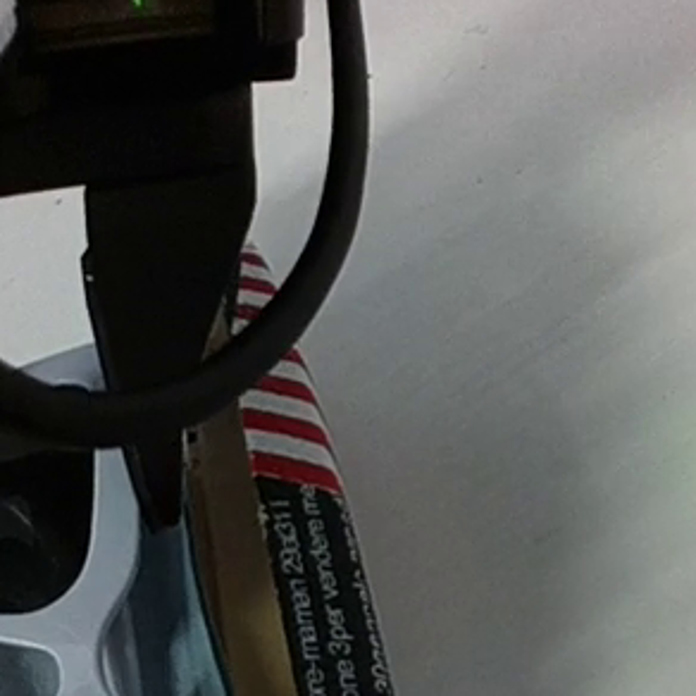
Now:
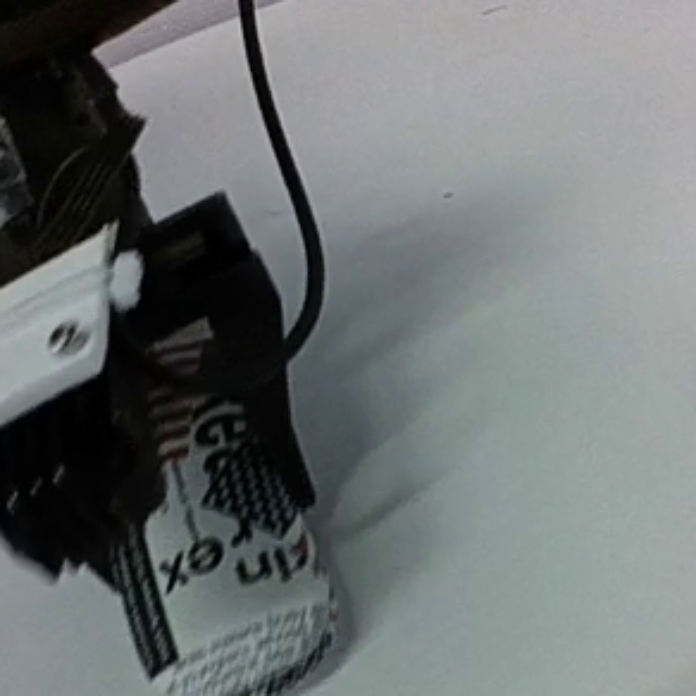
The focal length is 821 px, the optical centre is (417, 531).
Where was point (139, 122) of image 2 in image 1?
moved
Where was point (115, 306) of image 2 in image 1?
moved
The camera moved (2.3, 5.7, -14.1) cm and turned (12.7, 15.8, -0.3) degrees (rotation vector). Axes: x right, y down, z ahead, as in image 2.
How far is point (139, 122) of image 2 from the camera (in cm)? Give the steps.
Match in image 1: it moved, so can't triangulate
Depth by eye ≈ 20.8 cm
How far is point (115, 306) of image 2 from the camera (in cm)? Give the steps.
Match in image 1: it moved, so can't triangulate
Depth by eye ≈ 15.2 cm
